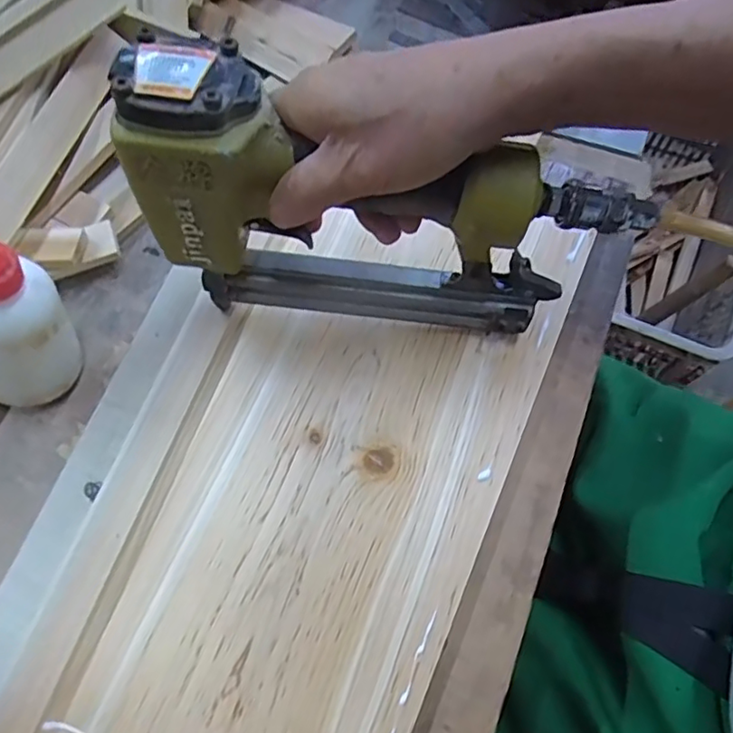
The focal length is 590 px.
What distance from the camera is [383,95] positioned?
234mm

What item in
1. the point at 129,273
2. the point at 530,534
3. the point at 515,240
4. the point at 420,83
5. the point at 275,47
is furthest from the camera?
the point at 275,47

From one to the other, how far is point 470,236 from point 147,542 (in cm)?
25.1

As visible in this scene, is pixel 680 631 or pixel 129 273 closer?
pixel 680 631

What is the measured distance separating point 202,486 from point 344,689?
139 mm

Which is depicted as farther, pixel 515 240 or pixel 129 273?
pixel 129 273

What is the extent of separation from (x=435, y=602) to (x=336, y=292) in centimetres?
18.9

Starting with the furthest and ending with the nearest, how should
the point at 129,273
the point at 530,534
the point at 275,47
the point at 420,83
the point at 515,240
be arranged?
the point at 275,47 → the point at 129,273 → the point at 530,534 → the point at 515,240 → the point at 420,83

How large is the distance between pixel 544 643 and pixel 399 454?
7.42 inches

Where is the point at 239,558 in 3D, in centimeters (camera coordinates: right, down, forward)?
(-7.4, 11.2, 34.0)

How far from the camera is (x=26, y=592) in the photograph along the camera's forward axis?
32.8cm

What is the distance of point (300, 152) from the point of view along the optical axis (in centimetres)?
26.9

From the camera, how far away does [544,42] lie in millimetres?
224

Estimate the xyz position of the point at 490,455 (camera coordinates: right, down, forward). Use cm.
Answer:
(7.5, 5.4, 35.8)

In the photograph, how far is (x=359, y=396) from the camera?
37.7cm

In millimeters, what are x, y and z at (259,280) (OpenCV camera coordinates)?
(-65, -52, 357)

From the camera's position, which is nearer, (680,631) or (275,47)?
(680,631)

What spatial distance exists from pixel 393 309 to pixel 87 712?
11.08 inches

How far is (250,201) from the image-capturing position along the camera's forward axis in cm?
28.8

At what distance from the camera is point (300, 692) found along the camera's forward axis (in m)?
0.312

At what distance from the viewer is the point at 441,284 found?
13.87 inches

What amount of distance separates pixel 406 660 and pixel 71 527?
8.12 inches

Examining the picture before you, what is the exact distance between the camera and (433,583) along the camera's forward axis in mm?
332
